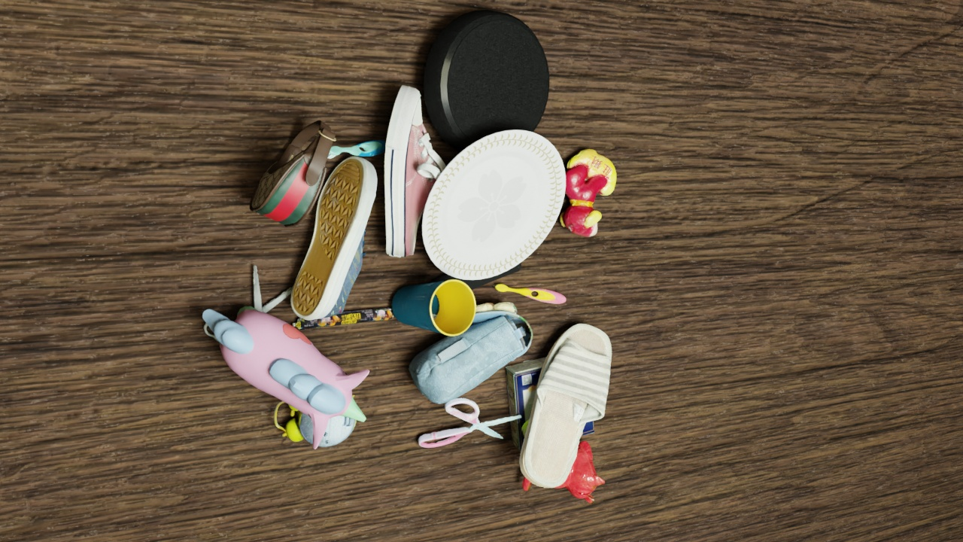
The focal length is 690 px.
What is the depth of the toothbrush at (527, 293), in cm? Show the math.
Edge pixels: (494, 285), (566, 300)
True span parallel to the image plane ≈ 11.9 cm
Apparent span = √((566 − 494)² + (300 − 285)²) = 74 px
Depth = focal length × true span ÷ apparent span = 690 × 11.9 ÷ 74 = 111.0 cm
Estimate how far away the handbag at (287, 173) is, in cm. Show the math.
Edge pixels: (318, 120), (275, 221)
True span parallel to the image plane ≈ 13.8 cm
Apparent span = √((318 − 275)² + (221 − 120)²) = 110 px
Depth = focal length × true span ÷ apparent span = 690 × 13.8 ÷ 110 = 86.6 cm
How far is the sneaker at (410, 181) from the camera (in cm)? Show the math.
Edge pixels: (411, 87), (411, 255)
True span parallel to the image plane ≈ 23.6 cm
Apparent span = 255 − 87 = 168 px
Depth = focal length × true span ÷ apparent span = 690 × 23.6 ÷ 168 = 96.9 cm
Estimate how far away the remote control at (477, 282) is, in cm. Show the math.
Edge pixels: (433, 280), (521, 268)
True span parallel to the image plane ≈ 13.8 cm
Apparent span = √((521 − 433)² + (280 − 268)²) = 89 px
Depth = focal length × true span ÷ apparent span = 690 × 13.8 ÷ 89 = 107.0 cm
